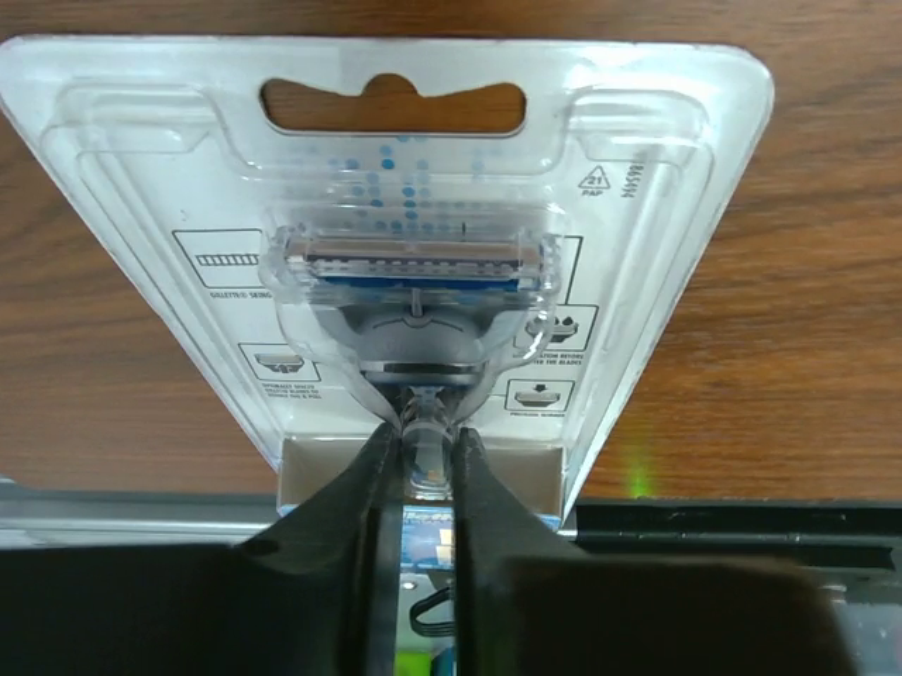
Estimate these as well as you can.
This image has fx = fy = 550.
### Where's the Gillette SkinGuard blister card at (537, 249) relative to the claw, left or right?
right

### Depth of the Gillette SkinGuard blister card from the viewer? A rough figure will do.
9 cm

